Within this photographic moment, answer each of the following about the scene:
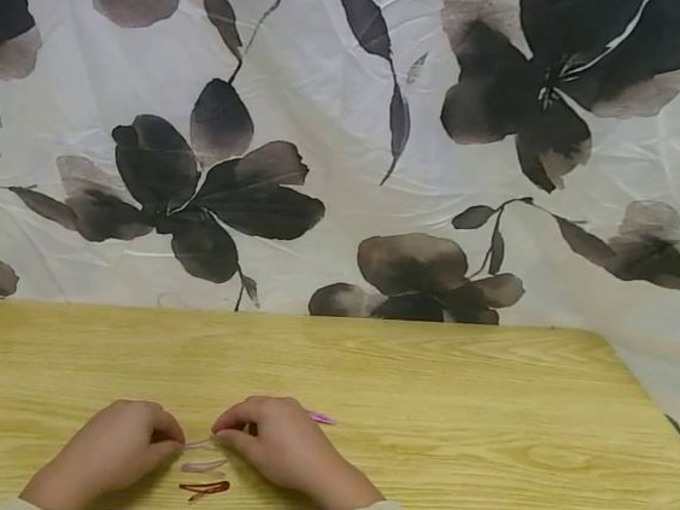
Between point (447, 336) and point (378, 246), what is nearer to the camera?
point (378, 246)

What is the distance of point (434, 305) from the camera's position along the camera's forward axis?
78.6cm

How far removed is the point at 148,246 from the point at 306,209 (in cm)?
19.1

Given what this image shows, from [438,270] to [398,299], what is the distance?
0.08 meters

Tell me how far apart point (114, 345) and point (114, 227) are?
0.525ft

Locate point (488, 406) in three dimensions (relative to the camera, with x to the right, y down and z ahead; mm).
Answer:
(155, 183, 681)

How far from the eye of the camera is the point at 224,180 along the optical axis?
2.048ft

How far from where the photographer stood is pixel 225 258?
68.9cm

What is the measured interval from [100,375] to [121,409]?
0.534ft

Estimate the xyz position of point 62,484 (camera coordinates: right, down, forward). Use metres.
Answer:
(-0.207, 0.194, 0.407)

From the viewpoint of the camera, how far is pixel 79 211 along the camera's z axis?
62.0cm

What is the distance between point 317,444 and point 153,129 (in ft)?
1.22

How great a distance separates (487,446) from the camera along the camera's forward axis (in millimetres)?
638

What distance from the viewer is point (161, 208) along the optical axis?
63.6 centimetres

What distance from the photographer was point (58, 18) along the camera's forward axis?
0.49 metres

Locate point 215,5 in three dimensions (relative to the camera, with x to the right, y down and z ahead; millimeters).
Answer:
(-108, -243, 505)

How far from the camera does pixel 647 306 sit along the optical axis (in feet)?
2.38

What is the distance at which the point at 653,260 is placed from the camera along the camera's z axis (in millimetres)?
687

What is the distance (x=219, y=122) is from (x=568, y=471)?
20.23 inches
